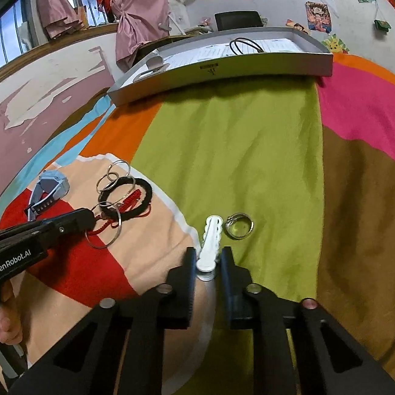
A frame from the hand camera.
Question: For the point at x=127, y=143 and the point at x=70, y=102, whose distance to the camera is larger?
Answer: point at x=70, y=102

Question: For the point at x=203, y=238 and the point at x=236, y=139, whose distance to the camera is larger?
Answer: point at x=236, y=139

Question: What's the length of the vector from the point at x=236, y=139 to the point at x=203, y=238? [cm] Digits only.
Answer: 11.2

Question: what depth is the point at x=353, y=121 at
[cm] Digits only.
Answer: 14.6

Question: depth from camera for the point at x=329, y=133
[cm] Digits only.
Answer: 15.1

